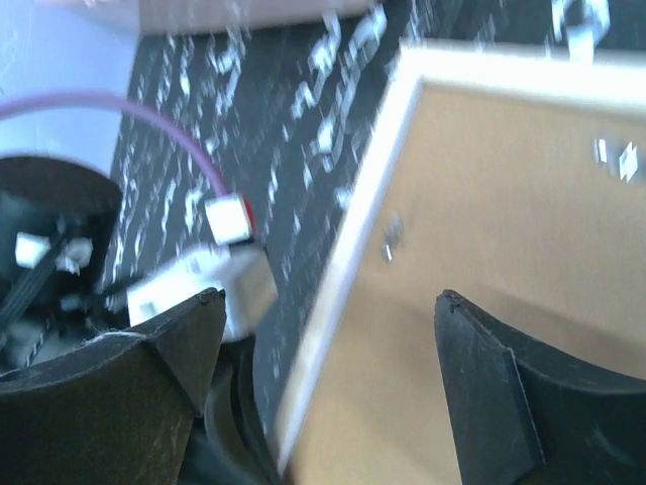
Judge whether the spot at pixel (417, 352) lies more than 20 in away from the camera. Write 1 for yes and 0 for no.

0

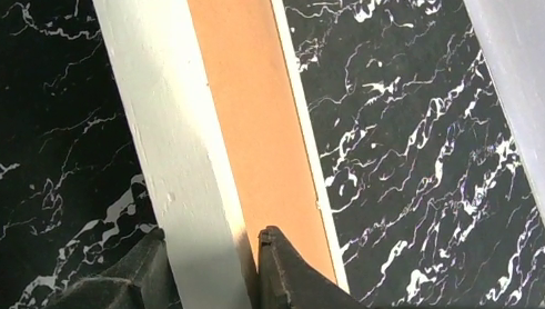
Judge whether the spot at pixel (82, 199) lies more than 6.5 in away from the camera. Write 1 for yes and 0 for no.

1

